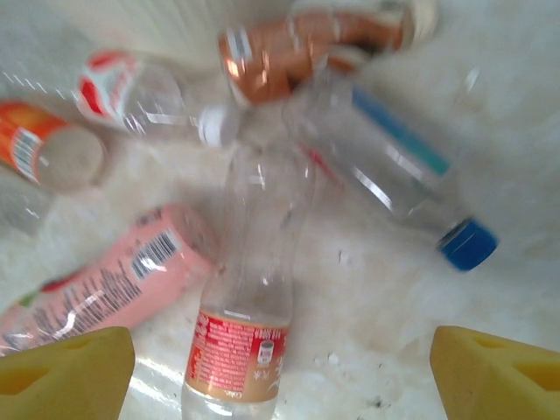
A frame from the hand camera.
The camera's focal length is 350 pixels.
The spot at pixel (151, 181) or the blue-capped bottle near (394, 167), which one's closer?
blue-capped bottle near (394, 167)

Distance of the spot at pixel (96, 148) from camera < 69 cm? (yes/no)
yes

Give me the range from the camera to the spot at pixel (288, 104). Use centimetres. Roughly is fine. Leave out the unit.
26

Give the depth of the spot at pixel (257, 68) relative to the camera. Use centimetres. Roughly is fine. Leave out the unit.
24

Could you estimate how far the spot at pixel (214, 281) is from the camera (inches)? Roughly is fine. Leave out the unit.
9

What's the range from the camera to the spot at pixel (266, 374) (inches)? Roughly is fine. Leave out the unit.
8

